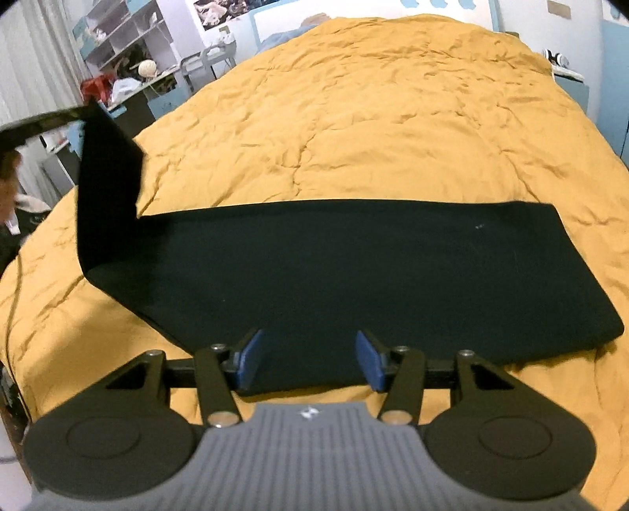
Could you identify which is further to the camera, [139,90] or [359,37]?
[139,90]

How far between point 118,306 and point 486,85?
922mm

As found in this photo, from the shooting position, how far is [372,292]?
0.807 feet

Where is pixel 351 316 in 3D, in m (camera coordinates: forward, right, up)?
(0.232, 0.030, -0.043)

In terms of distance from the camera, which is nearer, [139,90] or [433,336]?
[433,336]

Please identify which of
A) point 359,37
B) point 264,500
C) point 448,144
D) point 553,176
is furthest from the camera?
point 359,37

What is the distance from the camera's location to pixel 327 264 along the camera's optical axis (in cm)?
28.0

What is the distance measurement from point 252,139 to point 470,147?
0.436m

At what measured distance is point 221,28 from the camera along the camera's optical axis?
150.7 cm

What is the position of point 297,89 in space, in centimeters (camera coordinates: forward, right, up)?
(83.0, -5.2, 55.5)

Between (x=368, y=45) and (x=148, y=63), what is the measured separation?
1.485 meters

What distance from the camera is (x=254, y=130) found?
2.077 ft

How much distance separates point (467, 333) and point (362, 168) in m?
0.285

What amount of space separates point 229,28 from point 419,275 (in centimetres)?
215.9

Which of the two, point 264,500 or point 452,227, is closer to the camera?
point 264,500

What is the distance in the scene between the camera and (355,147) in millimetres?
450

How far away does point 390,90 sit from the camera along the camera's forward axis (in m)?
0.630

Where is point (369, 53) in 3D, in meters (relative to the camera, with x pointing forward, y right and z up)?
(0.935, 0.221, 0.821)

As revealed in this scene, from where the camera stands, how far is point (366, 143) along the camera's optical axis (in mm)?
451

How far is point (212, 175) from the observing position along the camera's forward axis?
0.517m

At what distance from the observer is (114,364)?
9.45 inches

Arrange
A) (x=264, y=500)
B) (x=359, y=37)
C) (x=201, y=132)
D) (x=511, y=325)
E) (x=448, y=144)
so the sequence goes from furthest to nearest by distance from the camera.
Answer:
1. (x=359, y=37)
2. (x=201, y=132)
3. (x=448, y=144)
4. (x=511, y=325)
5. (x=264, y=500)
